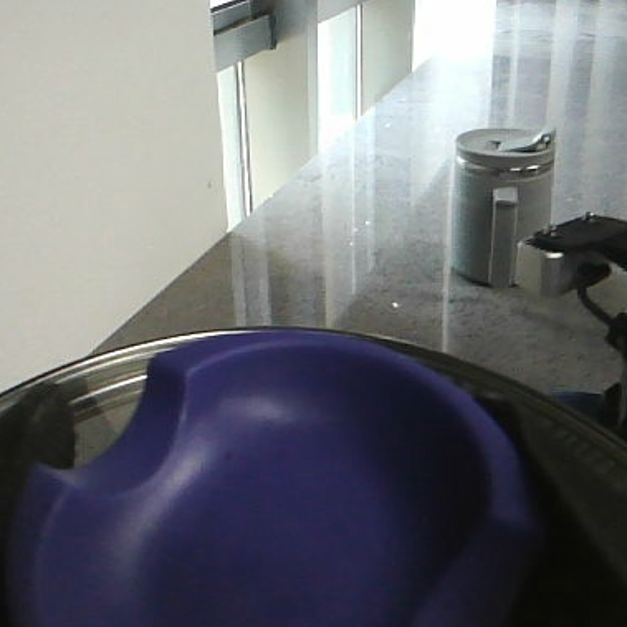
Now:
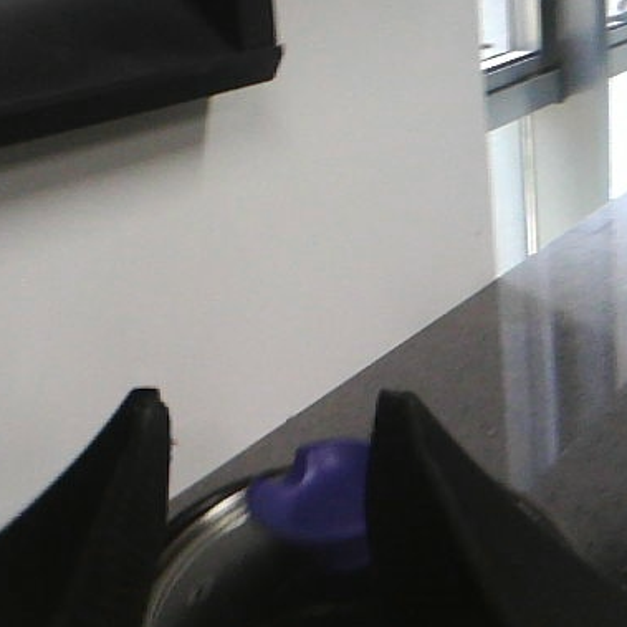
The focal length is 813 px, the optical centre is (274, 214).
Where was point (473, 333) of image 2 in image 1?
[213, 291]
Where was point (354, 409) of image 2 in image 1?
hidden
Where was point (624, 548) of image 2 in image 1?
hidden
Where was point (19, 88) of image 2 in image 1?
out of view
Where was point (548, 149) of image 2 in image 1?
[262, 96]
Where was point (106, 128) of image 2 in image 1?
out of view
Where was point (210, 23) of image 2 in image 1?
out of view
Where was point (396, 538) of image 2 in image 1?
on the gripper
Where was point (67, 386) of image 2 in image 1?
out of view
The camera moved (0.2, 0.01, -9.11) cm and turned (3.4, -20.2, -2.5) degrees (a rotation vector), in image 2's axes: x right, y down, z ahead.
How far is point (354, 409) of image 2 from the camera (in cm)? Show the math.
Match in image 1: hidden, so can't triangulate
Depth ≈ 68.4 cm
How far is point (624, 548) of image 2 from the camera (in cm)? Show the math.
Match in image 1: hidden, so can't triangulate
Depth ≈ 50.9 cm
